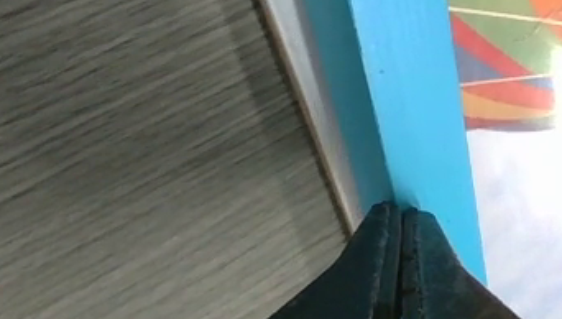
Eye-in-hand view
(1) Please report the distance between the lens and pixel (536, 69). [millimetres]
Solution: The depth is 178 mm.
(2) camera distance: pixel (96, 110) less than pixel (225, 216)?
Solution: yes
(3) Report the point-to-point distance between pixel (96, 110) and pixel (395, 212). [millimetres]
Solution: Looks like 60 mm.
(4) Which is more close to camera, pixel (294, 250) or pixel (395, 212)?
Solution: Pixel (395, 212).
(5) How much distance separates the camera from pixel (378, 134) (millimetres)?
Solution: About 145 mm from the camera.
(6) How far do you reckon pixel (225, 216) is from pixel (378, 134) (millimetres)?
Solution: About 42 mm.
